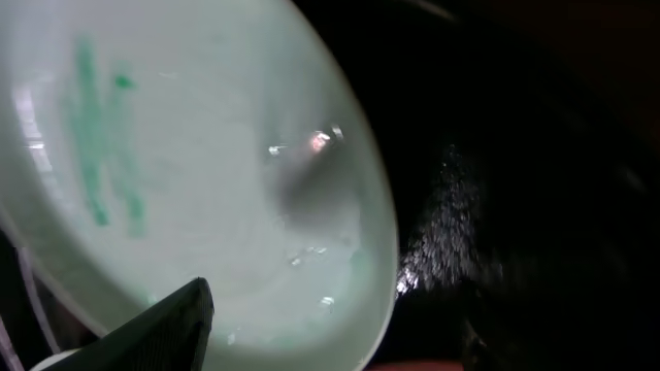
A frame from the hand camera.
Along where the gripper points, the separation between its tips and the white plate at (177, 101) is 4.7 centimeters.
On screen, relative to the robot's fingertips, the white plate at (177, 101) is higher.
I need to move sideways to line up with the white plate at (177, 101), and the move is 5.3 centimeters left.
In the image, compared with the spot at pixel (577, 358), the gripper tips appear higher.
